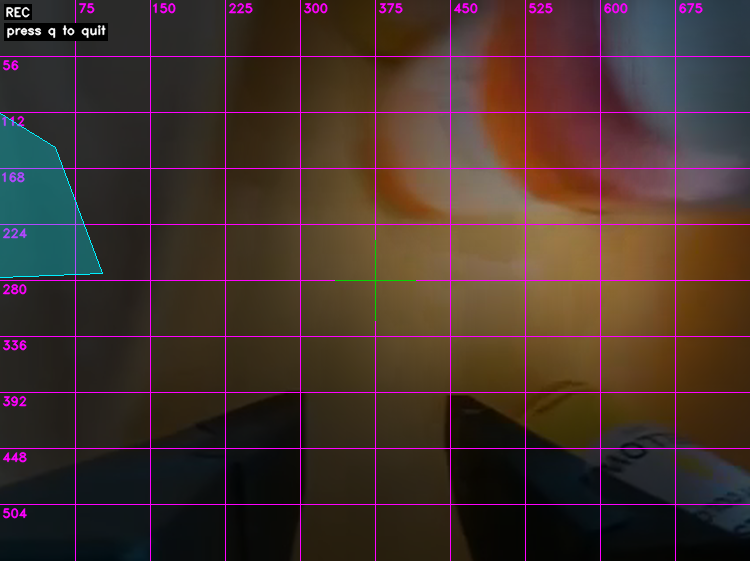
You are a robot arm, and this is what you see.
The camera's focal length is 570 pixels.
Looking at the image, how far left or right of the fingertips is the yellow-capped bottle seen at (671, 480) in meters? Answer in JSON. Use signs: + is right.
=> {"right_m": 0.054}
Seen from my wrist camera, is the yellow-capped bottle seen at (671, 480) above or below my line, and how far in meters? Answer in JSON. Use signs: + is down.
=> {"down_m": 0.011}
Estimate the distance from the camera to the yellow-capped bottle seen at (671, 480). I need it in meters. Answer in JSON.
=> {"value_m": 0.107}
